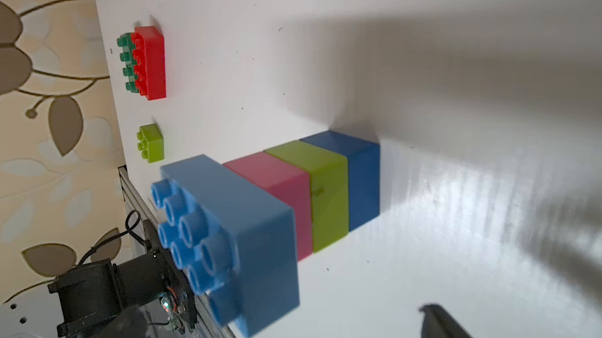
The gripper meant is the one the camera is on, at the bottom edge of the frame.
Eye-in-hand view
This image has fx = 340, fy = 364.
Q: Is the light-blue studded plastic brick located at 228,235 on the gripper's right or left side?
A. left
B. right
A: A.
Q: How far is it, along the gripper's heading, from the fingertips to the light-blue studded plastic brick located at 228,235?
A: 0.7 cm
